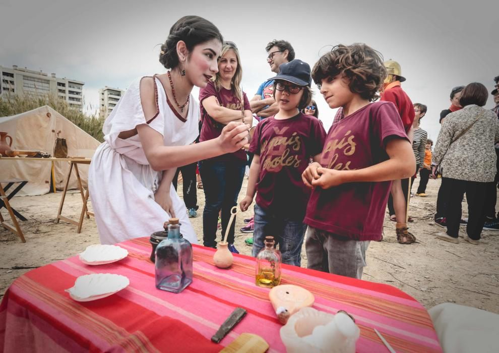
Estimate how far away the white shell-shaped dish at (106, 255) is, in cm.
108.6
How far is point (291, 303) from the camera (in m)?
0.78
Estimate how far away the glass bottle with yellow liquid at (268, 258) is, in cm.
95.8
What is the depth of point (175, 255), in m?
0.90
